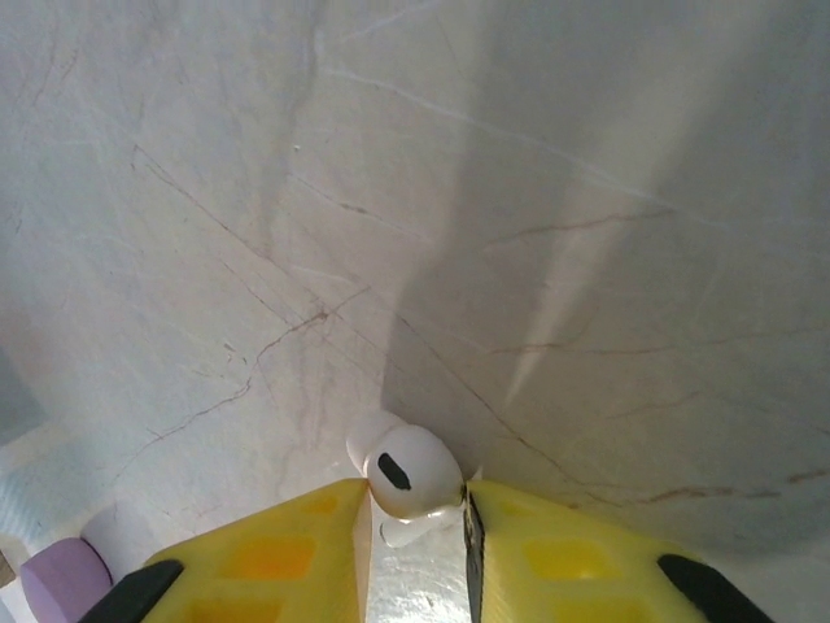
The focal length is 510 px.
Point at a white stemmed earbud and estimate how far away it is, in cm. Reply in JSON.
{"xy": [413, 478], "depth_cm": 8.4}
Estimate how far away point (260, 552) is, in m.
0.07
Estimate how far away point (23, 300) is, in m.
0.18
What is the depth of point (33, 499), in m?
0.29
